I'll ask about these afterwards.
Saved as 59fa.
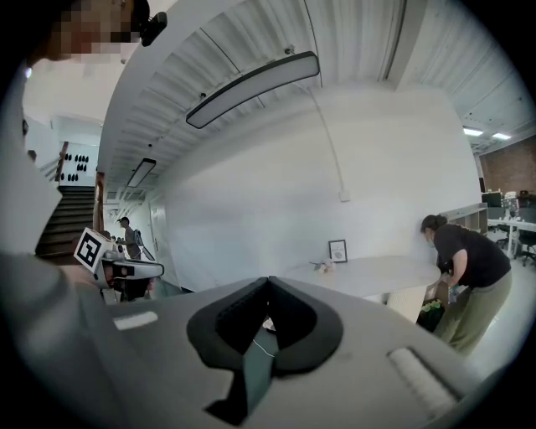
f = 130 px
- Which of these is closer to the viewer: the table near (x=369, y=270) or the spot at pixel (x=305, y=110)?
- the table near (x=369, y=270)
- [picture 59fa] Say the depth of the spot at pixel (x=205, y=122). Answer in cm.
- 102.6 cm
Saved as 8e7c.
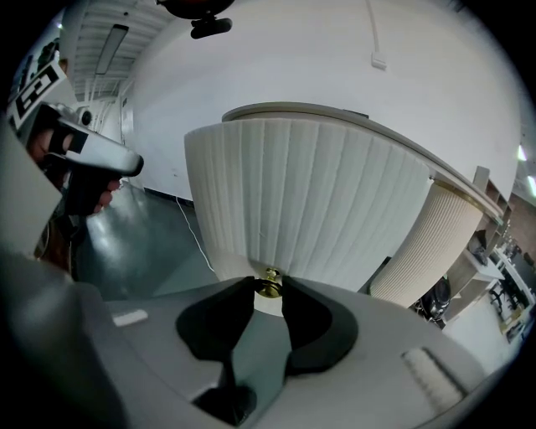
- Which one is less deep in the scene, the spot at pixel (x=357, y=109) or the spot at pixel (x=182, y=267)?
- the spot at pixel (x=357, y=109)
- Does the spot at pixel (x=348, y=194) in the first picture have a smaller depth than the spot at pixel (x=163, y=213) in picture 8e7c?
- yes
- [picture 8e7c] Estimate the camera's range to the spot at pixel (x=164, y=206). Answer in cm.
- 139.9 cm
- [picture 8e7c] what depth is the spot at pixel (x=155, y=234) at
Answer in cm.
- 95.1 cm
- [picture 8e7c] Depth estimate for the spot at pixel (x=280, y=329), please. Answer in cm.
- 48.9 cm
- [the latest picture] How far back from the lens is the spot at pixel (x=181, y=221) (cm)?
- 115.7 cm
